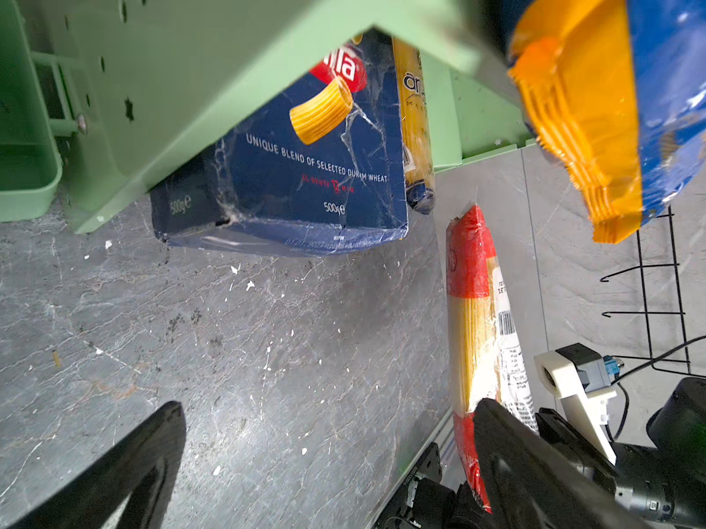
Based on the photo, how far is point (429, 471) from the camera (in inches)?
22.87

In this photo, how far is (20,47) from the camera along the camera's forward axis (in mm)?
127

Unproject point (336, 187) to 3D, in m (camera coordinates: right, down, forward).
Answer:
(-0.010, -0.040, 0.162)

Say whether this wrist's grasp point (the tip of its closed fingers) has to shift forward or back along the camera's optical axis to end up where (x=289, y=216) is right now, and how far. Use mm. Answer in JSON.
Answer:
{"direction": "forward", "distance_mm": 29}

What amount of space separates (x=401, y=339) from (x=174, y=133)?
522 millimetres

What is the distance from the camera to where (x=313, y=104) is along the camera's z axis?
0.509 feet

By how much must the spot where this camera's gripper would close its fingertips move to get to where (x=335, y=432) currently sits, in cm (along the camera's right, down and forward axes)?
(-1.8, 16.4, 31.4)

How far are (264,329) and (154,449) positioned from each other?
26.7 cm

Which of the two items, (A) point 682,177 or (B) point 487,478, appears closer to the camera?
(B) point 487,478

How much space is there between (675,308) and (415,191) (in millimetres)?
555

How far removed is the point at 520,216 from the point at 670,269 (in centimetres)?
23.3

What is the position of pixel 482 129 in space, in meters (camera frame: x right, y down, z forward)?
(0.203, -0.202, 0.479)

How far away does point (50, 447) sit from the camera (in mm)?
195

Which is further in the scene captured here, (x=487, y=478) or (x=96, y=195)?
(x=96, y=195)

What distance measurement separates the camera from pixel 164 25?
70 mm

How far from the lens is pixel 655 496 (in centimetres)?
28.3

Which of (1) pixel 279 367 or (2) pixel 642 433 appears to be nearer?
(1) pixel 279 367

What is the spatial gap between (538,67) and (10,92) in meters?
0.289

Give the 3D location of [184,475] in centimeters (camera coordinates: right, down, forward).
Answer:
(-15.1, 17.5, 26.1)

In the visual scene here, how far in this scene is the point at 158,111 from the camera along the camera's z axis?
8.2 cm

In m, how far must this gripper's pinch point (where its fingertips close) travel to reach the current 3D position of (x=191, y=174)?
0.099

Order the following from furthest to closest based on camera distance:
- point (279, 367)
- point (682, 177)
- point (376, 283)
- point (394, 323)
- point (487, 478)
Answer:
point (394, 323)
point (376, 283)
point (279, 367)
point (682, 177)
point (487, 478)

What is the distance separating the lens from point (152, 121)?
8.6 cm

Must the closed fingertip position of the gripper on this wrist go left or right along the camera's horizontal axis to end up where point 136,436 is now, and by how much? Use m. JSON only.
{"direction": "left", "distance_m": 0.046}

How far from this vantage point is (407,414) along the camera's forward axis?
1.819ft

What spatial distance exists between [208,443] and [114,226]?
20.3cm

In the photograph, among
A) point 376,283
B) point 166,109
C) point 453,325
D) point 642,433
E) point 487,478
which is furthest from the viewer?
point 642,433
